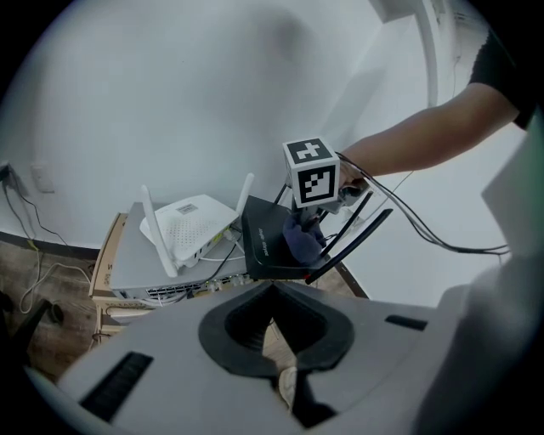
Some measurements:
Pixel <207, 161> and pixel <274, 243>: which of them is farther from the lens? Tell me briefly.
Looking at pixel <207, 161> and pixel <274, 243>, the one further back is pixel <207, 161>.

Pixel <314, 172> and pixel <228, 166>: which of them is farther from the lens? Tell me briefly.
Looking at pixel <314, 172> and pixel <228, 166>, the one further back is pixel <228, 166>.

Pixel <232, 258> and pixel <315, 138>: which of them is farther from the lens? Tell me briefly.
Looking at pixel <232, 258> and pixel <315, 138>, the one further back is pixel <232, 258>.

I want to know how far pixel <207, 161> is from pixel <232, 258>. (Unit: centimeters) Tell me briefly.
In the real scene, pixel <207, 161> and pixel <232, 258> are separated by 26.2 centimeters, point to point.

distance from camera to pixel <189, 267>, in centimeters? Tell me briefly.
The z-distance from the camera to pixel <189, 267> is 17.6 centimeters.

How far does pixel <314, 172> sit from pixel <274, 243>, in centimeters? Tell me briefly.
The vector from pixel <274, 243> to pixel <314, 172> has a length of 15.1 centimeters.

